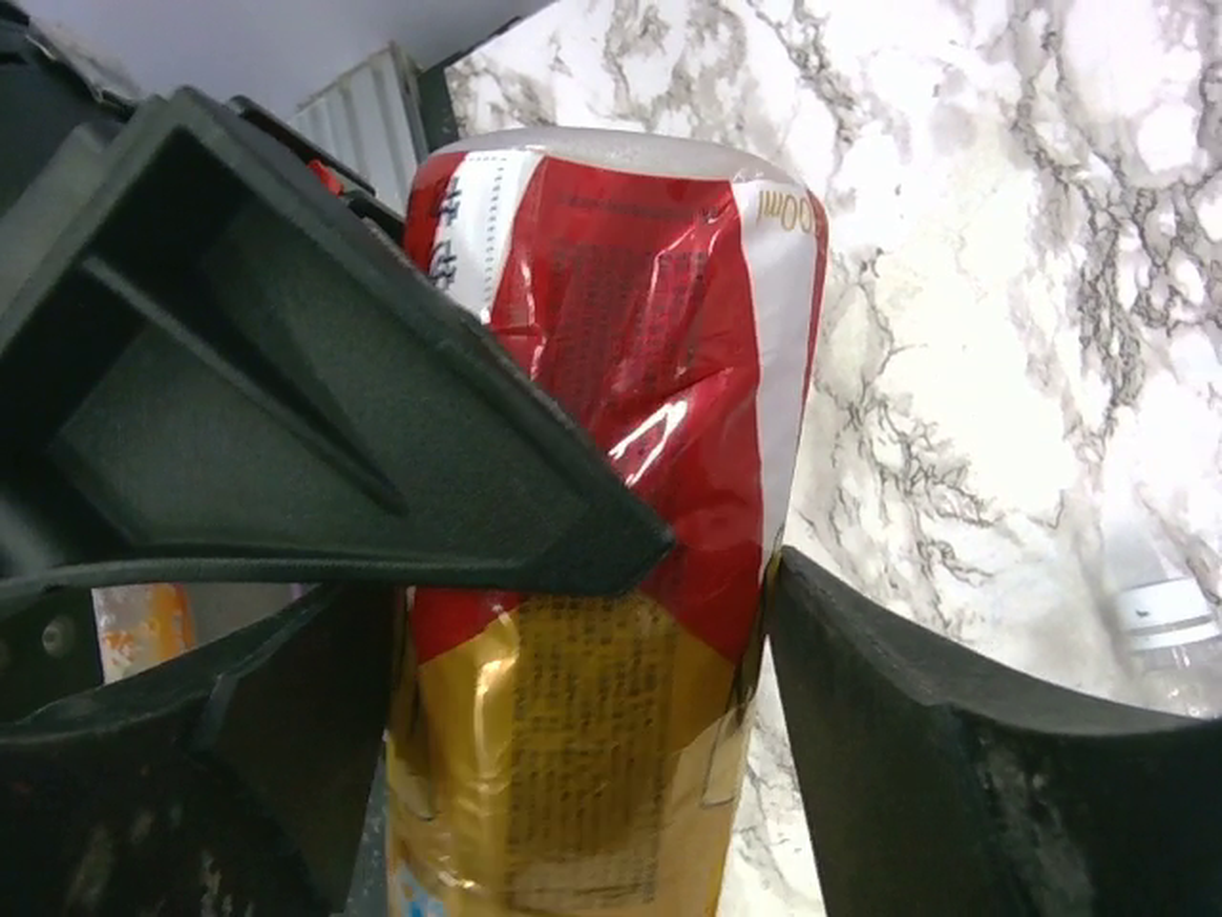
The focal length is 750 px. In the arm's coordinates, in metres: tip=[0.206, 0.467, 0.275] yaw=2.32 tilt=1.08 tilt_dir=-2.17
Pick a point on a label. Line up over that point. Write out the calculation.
Label: pixel (1159, 616)
Spot straight below the gripper: (587, 562)
Error right in the picture ≈ 0.142 m
Error up in the picture ≈ -0.020 m
Picture right, in the arm's axes = (cos(yaw), sin(yaw)) = (cos(2.32), sin(2.32)) = (-0.681, 0.732)
Picture up, in the arm's axes = (-sin(yaw), cos(yaw)) = (-0.732, -0.681)
Move = error right × picture right + error up × picture up = 0.142 × (-0.681, 0.732) + (-0.020) × (-0.732, -0.681) = (-0.082, 0.118) m
Goal = tip + move = (0.206, 0.467) + (-0.082, 0.118) = (0.124, 0.585) m
Length of the move = √((-0.082)² + 0.118²) = 0.144 m
Already lined up (within 0.02 m)? 0.144 ≥ 0.02, so no
